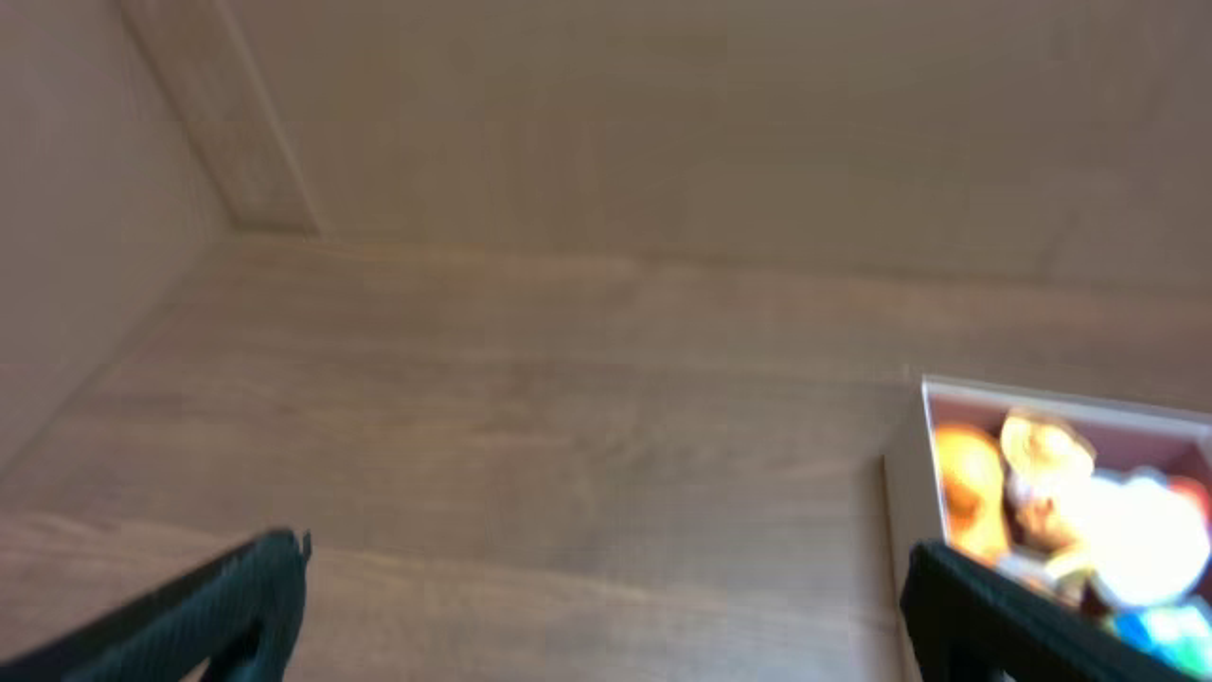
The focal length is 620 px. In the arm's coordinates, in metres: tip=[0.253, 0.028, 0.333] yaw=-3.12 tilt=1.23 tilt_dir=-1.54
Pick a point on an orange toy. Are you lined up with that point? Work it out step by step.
Orange toy: at (966, 451)
Going straight down, the gripper lands: below the picture
Error right in the picture: about 0.258 m
Error up in the picture: about 0.210 m
Picture right, in the arm's axes = (cos(yaw), sin(yaw)) = (cos(-3.12), sin(-3.12)) = (-1.000, -0.022)
Picture up, in the arm's axes = (-sin(yaw), cos(yaw)) = (0.022, -1.000)
Move = error right * picture right + error up * picture up = 0.258 * (-1.000, -0.022) + 0.210 * (0.022, -1.000) = (-0.253, -0.216) m
Goal = tip + move = (0.253, 0.028) + (-0.253, -0.216) = (0.000, -0.188) m
Length of the move = sqrt((-0.253)^2 + (-0.216)^2) = 0.333 m
Lined up (within 0.02 m)? 0.333 >= 0.02, so no
